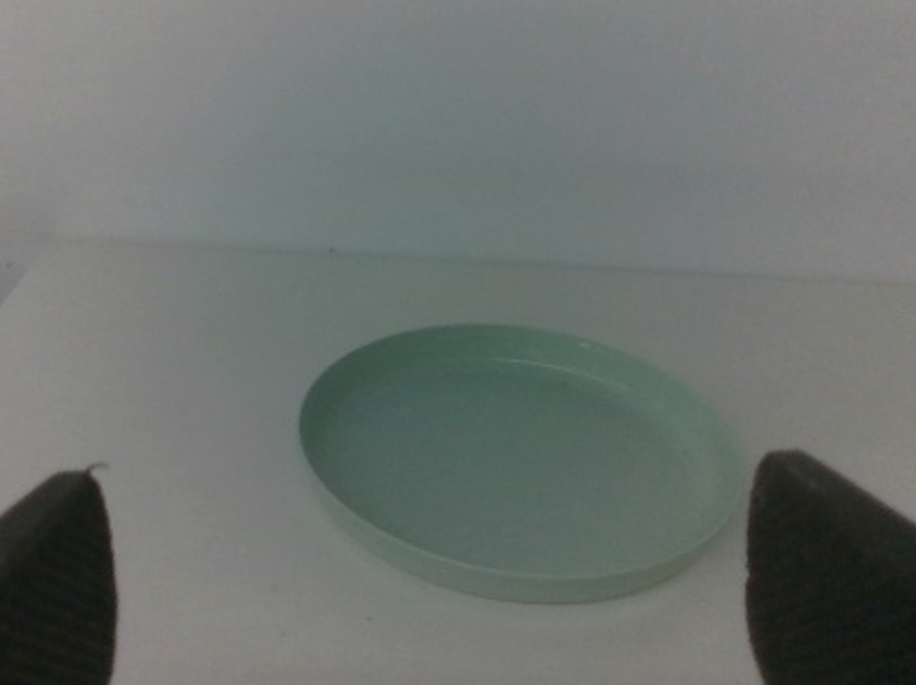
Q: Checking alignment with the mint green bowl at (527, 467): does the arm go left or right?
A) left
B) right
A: B) right
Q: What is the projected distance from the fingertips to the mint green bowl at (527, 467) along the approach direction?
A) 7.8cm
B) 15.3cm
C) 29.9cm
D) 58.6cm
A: C) 29.9cm
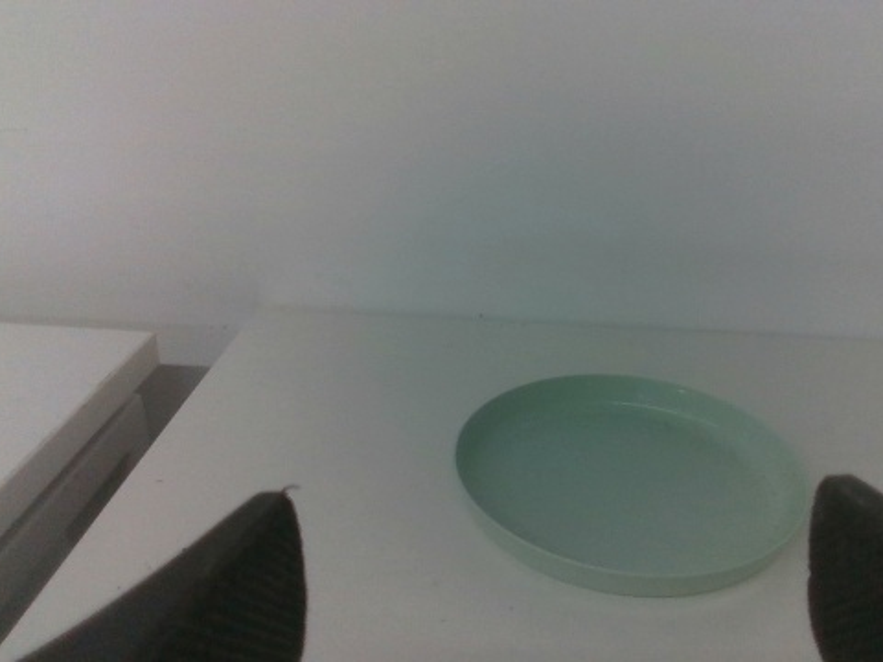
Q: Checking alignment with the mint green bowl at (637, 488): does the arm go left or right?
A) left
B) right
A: B) right
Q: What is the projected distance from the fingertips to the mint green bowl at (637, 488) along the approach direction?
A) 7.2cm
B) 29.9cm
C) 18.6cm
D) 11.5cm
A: B) 29.9cm
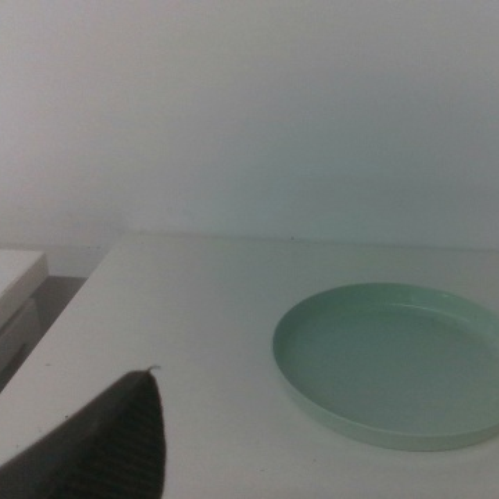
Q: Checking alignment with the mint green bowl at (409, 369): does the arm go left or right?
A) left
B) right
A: B) right
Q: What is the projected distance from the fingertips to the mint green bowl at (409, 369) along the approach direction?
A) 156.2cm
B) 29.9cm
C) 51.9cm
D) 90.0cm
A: B) 29.9cm
